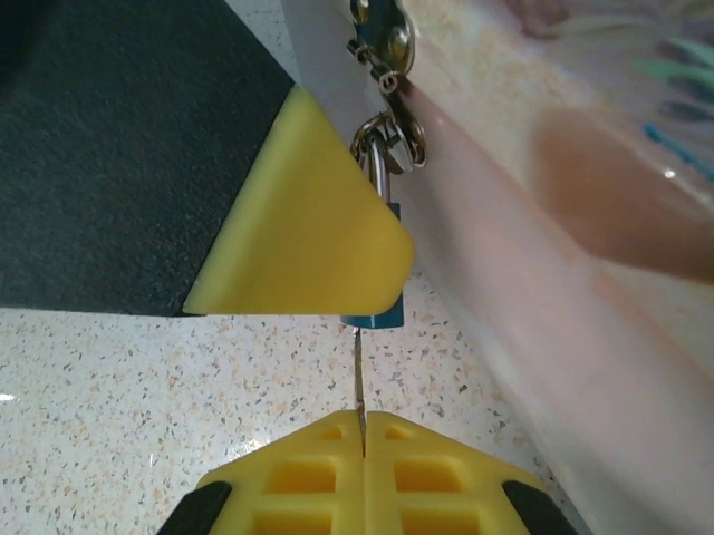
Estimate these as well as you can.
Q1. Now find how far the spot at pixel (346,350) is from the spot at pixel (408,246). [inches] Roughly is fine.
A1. 4

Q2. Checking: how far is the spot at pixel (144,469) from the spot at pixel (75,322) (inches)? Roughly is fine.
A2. 4

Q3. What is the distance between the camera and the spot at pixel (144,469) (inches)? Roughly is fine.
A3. 8

